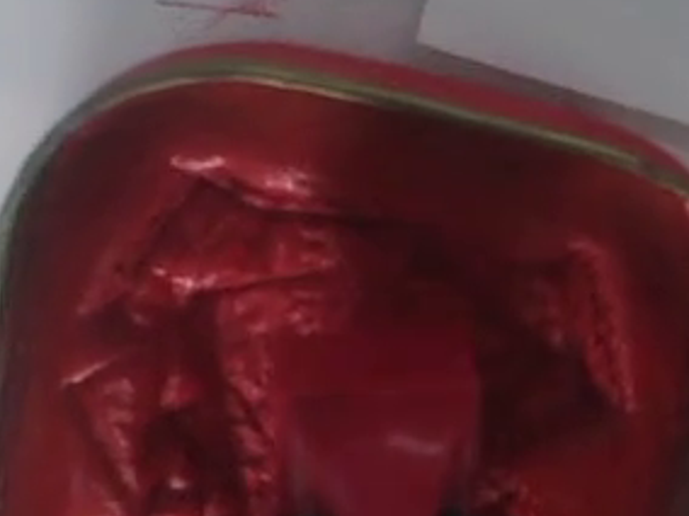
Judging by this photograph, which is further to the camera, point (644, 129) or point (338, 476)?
point (644, 129)

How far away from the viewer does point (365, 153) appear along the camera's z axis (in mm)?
133

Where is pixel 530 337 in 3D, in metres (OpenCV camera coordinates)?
(0.021, 0.009, 0.137)

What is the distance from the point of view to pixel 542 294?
5.35 inches

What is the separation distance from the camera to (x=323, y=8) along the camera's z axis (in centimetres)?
14.0

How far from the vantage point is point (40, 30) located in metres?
0.142

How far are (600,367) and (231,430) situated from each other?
0.043m

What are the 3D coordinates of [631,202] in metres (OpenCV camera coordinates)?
(0.032, -0.006, 0.134)

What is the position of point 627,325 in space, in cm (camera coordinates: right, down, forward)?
(3.3, 0.8, 13.7)

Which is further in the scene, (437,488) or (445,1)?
(445,1)

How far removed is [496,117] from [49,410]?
0.061 m

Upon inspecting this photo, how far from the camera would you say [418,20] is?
140 millimetres

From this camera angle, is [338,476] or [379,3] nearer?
[338,476]

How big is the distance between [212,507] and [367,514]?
40mm

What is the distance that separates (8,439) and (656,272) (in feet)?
0.256

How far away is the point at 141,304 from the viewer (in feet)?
0.449

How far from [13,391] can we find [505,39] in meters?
0.071

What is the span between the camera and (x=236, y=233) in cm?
13.5

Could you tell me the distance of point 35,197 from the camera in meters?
0.136

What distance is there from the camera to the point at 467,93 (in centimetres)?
13.7

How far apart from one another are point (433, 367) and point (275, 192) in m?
0.030
